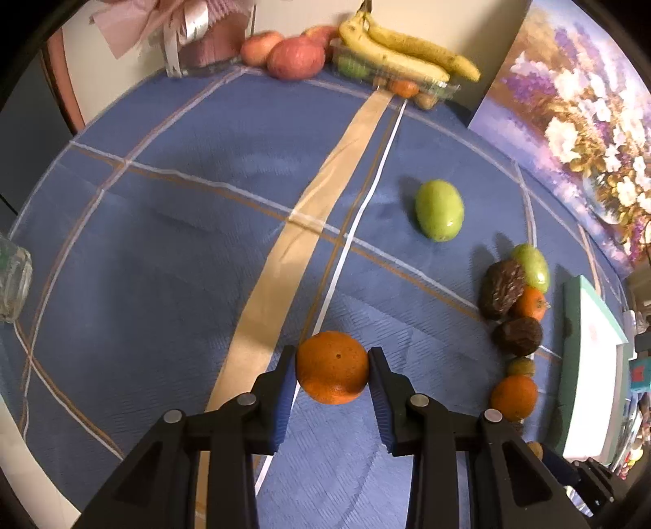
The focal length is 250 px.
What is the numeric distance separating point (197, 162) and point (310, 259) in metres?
0.137

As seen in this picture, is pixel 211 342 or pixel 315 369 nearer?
pixel 315 369

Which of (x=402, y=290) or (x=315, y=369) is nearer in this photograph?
(x=315, y=369)

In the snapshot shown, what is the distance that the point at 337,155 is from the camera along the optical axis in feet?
0.654

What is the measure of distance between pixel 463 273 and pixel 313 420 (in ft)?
0.511

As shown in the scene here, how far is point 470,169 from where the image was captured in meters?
0.233

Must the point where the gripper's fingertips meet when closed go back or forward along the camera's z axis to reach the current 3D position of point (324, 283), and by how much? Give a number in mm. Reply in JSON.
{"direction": "forward", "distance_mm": 28}

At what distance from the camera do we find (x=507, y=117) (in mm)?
234

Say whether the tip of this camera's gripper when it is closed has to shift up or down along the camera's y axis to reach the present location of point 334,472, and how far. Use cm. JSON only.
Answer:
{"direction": "down", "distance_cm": 7.7}

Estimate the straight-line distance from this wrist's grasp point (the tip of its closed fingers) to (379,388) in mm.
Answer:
43

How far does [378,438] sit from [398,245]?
13.3 cm

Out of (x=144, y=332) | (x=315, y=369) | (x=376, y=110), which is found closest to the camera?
(x=315, y=369)

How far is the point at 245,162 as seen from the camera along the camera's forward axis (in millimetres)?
182

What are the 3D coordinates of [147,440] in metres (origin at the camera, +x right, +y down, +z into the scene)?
(-0.056, 0.047, 0.051)

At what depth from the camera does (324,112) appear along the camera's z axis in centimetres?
22.3

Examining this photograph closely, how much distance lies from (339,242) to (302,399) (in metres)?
0.105

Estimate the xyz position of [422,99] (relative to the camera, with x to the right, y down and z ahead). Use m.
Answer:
(0.129, -0.258, 0.257)

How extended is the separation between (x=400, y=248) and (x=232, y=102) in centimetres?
24.5

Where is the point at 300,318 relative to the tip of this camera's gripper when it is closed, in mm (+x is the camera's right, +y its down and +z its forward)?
(-17, -15, 18)

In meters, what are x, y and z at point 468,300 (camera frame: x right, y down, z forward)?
(0.110, 0.011, 0.174)

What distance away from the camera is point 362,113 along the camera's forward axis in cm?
23.2

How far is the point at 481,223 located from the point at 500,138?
209 millimetres

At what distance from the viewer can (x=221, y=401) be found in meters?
0.124

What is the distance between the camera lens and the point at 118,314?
0.126m

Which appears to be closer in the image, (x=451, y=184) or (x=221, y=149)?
(x=221, y=149)

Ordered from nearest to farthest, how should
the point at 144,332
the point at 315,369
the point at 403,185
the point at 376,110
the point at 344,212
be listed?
the point at 315,369 < the point at 144,332 < the point at 344,212 < the point at 403,185 < the point at 376,110

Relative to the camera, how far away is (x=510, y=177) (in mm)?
252
